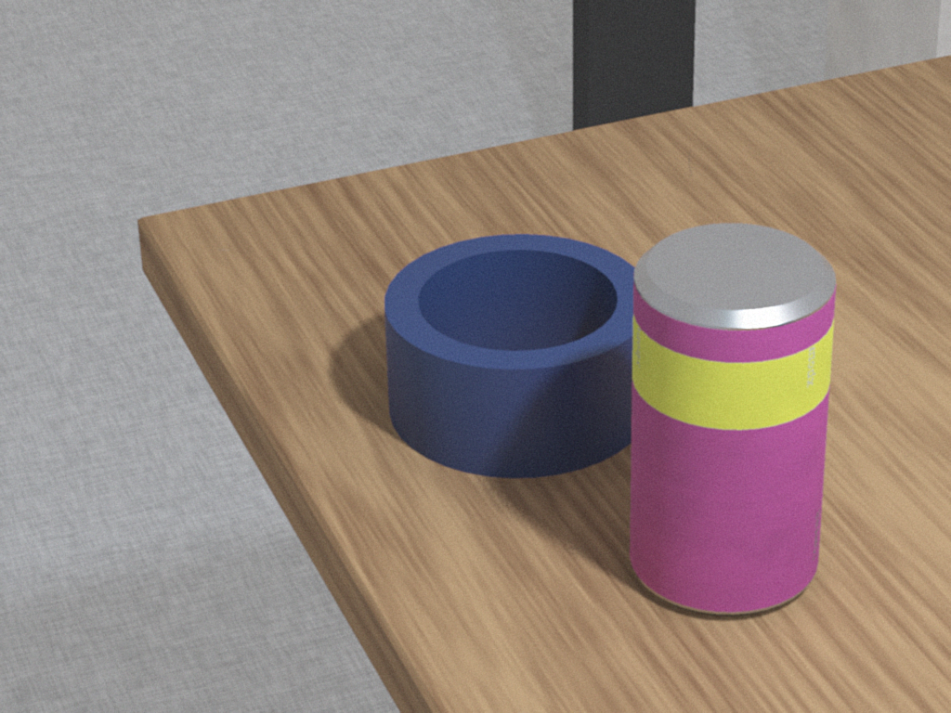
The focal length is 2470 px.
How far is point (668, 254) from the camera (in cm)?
81.7
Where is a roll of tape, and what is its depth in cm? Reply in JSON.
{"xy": [512, 390], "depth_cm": 90.2}
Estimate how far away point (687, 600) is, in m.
0.845
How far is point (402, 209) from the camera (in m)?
1.105
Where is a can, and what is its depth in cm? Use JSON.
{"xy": [729, 416], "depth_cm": 80.1}
